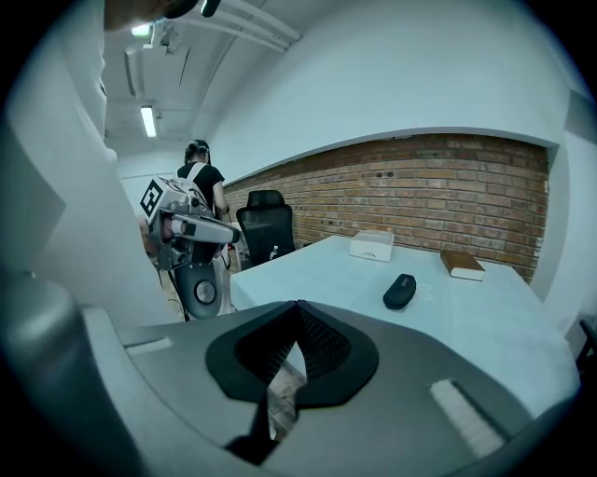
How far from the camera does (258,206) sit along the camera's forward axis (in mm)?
1194

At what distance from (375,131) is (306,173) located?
70.0cm

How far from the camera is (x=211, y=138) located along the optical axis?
281.8 cm

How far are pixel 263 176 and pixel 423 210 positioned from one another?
1724 mm

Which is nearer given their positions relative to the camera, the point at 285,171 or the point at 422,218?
the point at 422,218

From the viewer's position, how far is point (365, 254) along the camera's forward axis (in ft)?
2.13

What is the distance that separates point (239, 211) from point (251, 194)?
0.606ft

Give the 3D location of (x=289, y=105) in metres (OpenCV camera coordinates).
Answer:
(-0.088, -1.191, 1.024)

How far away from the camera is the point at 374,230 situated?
0.87 meters

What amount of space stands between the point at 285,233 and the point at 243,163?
1276 mm

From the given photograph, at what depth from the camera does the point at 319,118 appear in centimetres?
87.1

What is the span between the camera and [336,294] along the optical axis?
0.42m

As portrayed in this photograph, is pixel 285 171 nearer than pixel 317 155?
No

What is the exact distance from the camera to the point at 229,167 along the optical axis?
216.1 cm

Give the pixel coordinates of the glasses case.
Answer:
(400, 290)

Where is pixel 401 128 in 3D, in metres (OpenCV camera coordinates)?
(0.542, -0.567, 0.539)

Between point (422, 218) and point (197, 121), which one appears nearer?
point (422, 218)

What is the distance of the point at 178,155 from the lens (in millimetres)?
2862
